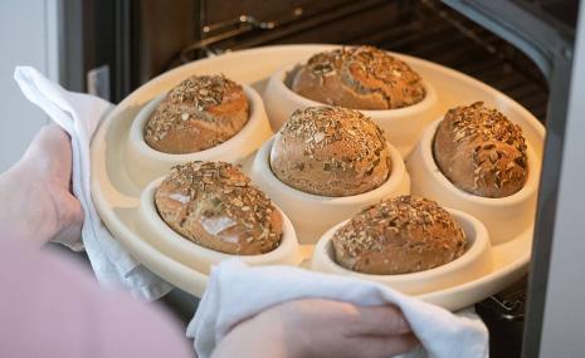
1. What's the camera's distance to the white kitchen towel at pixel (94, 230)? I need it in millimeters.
1586
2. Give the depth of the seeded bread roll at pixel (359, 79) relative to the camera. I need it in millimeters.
1644
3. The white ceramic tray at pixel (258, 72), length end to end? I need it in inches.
14.1
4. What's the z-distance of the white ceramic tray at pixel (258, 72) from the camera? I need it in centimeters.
175.1
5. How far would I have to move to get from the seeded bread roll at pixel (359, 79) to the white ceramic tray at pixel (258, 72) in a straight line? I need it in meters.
0.136
